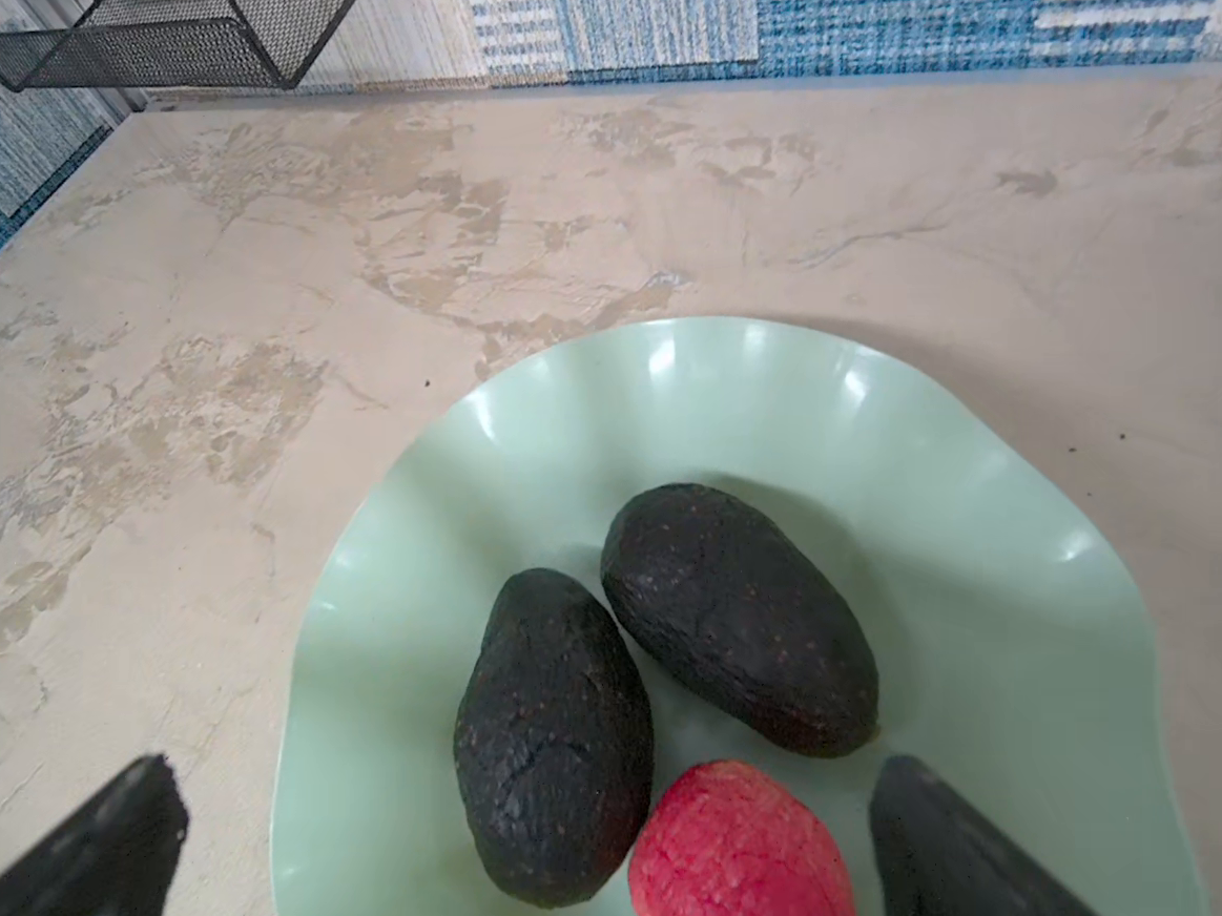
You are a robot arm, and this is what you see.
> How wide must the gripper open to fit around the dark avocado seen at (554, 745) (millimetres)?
57 mm
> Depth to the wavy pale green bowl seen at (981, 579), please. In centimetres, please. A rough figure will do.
19 cm
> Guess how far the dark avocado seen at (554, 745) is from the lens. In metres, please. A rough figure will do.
0.19 m
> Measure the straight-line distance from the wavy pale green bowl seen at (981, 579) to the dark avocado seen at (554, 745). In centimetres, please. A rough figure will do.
12 cm
